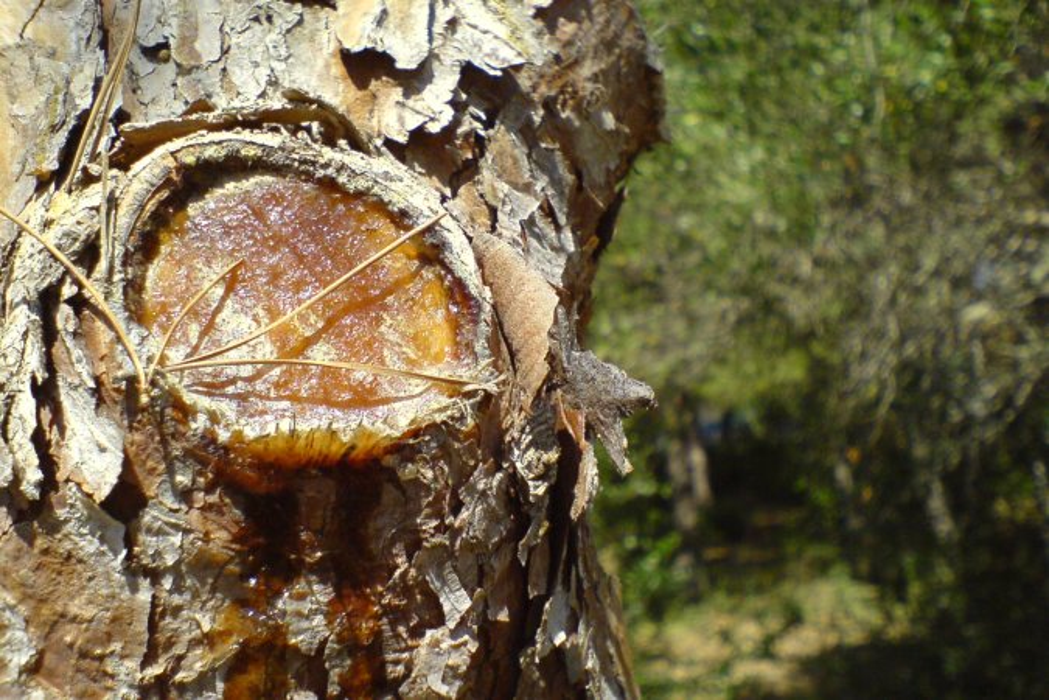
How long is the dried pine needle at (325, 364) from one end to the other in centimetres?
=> 7.9
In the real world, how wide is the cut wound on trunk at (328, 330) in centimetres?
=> 8.6
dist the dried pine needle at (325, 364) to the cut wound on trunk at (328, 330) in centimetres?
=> 1.3
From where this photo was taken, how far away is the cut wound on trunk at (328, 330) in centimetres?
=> 40.5
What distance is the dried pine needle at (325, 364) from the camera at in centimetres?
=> 39.5
